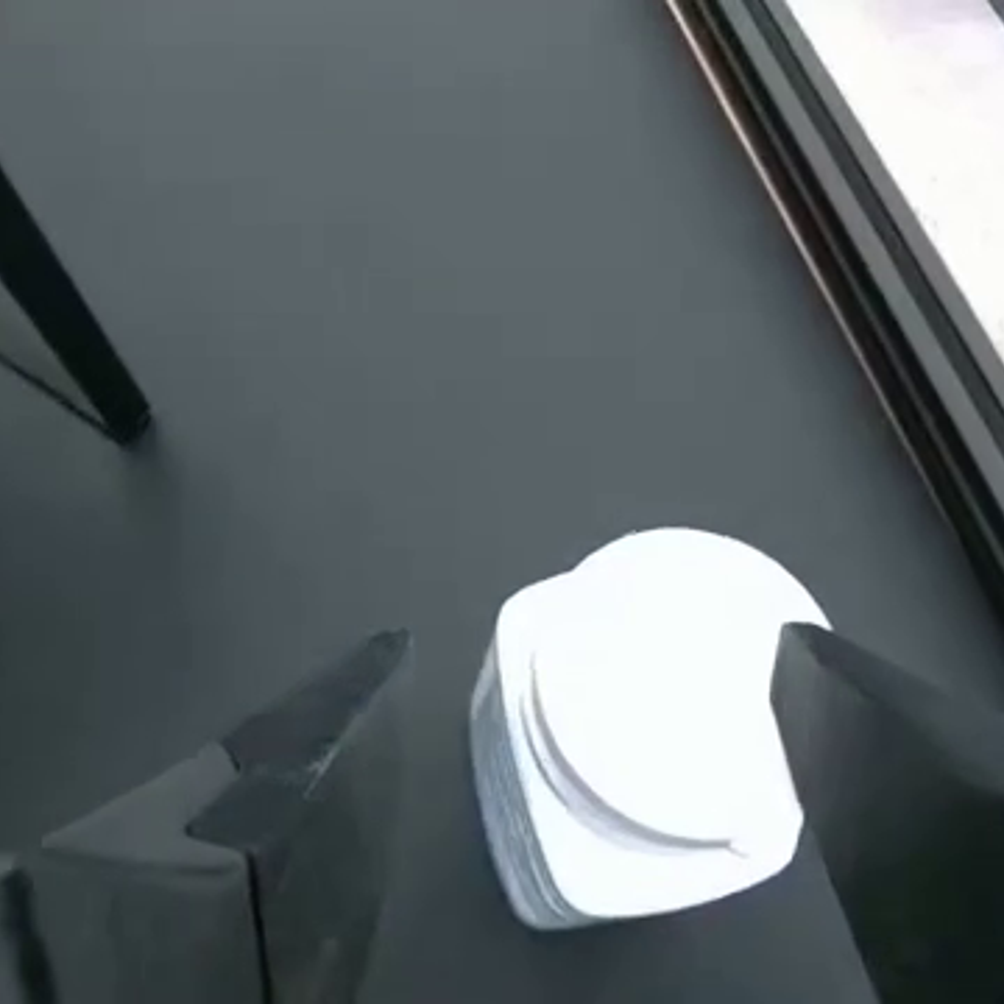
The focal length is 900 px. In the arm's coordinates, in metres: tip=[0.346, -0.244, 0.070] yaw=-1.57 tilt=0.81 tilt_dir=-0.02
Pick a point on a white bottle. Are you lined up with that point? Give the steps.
White bottle: pixel (656, 732)
Going straight down, the gripper lands at: (592, 657)
Gap right in the image: about 0.007 m
Gap up in the image: about -0.009 m
Image right, in the arm's axes = (cos(yaw), sin(yaw)) = (cos(-1.57), sin(-1.57)) = (0.001, -1.000)
Image up, in the arm's axes = (-sin(yaw), cos(yaw)) = (1.000, 0.001)
Move = gap right * image right + gap up * image up = 0.007 * (0.001, -1.000) + (-0.009) * (1.000, 0.001) = (-0.009, -0.007) m
Target = tip + move = (0.346, -0.244) + (-0.009, -0.007) = (0.337, -0.251) m
Distance to move = sqrt((-0.009)^2 + (-0.007)^2) = 0.011 m
Lined up (within 0.02 m)? 0.011 < 0.02, so yes
